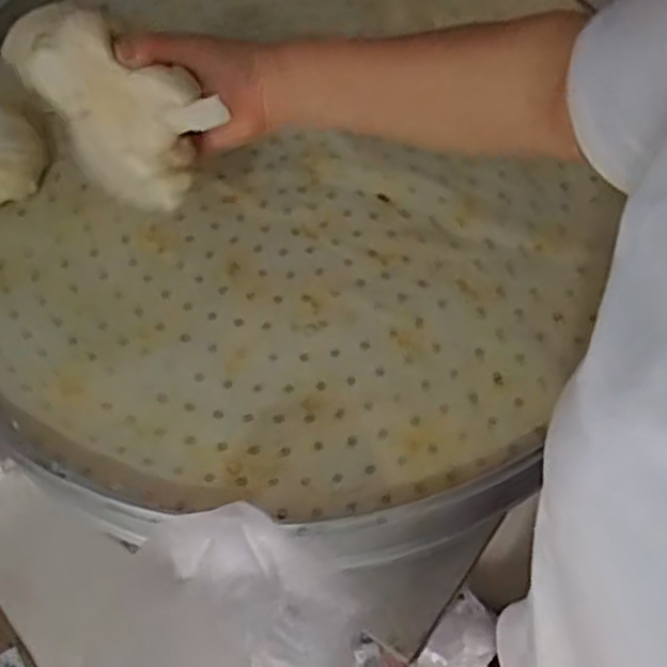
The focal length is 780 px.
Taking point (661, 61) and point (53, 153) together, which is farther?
point (53, 153)

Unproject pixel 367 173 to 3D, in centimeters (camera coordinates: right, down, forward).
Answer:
(3.0, -14.4, 71.7)

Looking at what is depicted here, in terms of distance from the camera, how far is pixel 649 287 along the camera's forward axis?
0.27 metres

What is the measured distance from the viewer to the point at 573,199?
2.173ft

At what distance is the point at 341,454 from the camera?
58.6 cm

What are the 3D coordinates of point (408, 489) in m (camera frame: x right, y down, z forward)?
(0.055, 0.114, 0.563)

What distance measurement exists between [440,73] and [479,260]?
0.631 feet

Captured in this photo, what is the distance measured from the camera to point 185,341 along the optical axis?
2.085 ft

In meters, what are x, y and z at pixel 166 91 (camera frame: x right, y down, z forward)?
(-0.107, -0.153, 0.503)

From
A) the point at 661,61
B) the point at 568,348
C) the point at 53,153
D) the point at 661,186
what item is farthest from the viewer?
the point at 53,153

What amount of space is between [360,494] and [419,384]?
103mm

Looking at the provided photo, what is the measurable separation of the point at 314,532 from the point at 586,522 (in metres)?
0.29

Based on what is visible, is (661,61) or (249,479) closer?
(661,61)

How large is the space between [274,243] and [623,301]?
436 millimetres

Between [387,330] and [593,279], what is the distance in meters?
0.17

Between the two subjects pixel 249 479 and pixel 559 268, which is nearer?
pixel 249 479

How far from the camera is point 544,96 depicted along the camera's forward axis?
479 millimetres

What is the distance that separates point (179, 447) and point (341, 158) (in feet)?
0.99

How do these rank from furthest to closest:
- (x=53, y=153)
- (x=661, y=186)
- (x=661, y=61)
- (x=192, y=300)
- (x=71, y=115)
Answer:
(x=53, y=153) > (x=192, y=300) > (x=71, y=115) > (x=661, y=61) > (x=661, y=186)

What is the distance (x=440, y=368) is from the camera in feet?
2.02

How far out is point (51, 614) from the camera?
130.9 cm

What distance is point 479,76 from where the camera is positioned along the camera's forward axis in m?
0.48

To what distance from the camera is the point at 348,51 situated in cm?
52.2
